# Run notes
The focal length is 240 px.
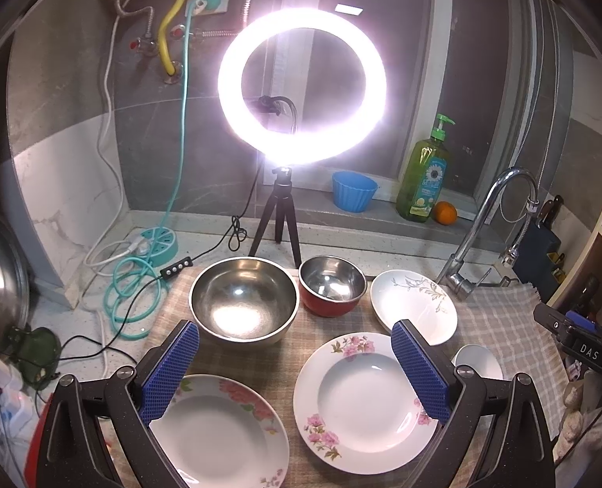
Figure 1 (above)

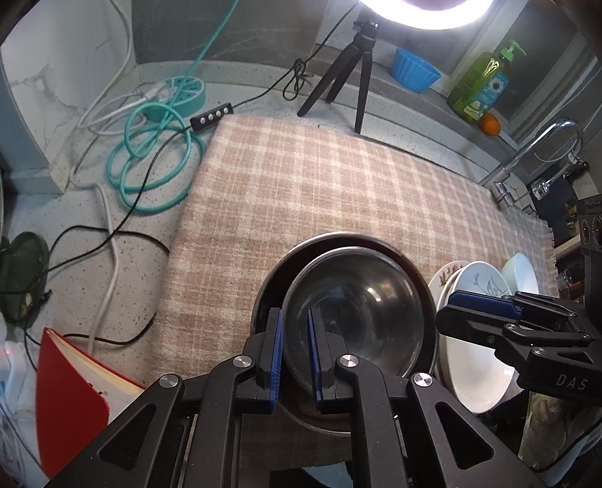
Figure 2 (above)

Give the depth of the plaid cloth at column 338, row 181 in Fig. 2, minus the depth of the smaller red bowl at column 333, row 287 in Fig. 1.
-11.7cm.
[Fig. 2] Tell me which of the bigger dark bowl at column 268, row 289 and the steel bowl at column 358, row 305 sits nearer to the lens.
The bigger dark bowl.
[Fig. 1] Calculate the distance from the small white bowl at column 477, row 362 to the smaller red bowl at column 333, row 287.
About 29.0cm.
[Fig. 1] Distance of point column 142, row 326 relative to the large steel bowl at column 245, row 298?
About 19.9cm.
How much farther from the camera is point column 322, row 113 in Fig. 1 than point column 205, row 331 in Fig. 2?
34.0cm.
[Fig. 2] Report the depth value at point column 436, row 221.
About 30.8cm.
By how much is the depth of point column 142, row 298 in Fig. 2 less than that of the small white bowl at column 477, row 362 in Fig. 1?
7.1cm.
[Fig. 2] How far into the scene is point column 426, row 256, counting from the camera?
About 27.7cm.
